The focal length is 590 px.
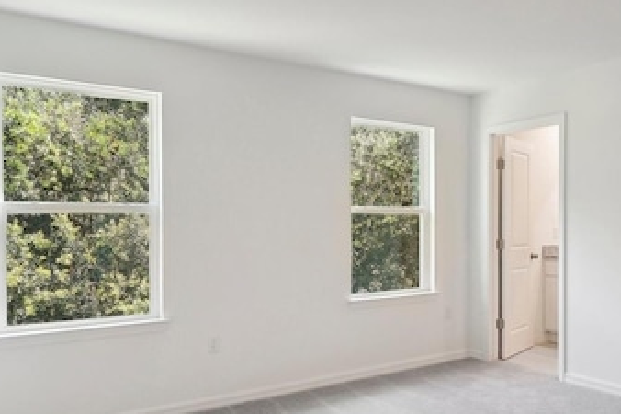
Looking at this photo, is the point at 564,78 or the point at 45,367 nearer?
the point at 45,367

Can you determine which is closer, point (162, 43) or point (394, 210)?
point (162, 43)

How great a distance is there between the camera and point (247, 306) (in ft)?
13.6

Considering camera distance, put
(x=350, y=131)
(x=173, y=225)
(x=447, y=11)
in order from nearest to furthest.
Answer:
(x=447, y=11) < (x=173, y=225) < (x=350, y=131)

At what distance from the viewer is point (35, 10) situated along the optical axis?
3.45m

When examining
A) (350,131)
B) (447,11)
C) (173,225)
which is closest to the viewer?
(447,11)

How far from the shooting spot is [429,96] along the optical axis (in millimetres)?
5110

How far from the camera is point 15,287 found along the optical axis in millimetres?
3510

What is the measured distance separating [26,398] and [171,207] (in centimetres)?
136

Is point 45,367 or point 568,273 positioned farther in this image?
point 568,273

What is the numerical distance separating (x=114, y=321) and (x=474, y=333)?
3154mm

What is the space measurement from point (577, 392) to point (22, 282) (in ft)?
12.2

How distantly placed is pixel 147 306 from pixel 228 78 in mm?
1614

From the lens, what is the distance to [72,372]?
11.7 ft

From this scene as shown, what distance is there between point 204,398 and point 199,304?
0.63m

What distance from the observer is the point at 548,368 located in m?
4.76

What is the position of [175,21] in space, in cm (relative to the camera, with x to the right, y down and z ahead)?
(-76, -106, 356)

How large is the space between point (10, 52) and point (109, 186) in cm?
89

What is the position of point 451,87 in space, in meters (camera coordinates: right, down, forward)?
(1.23, -1.03, 5.08)

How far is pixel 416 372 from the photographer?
4.74 metres

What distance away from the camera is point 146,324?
3773mm

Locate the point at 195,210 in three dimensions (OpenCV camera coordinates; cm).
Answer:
(-74, 3, 398)

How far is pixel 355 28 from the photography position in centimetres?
360
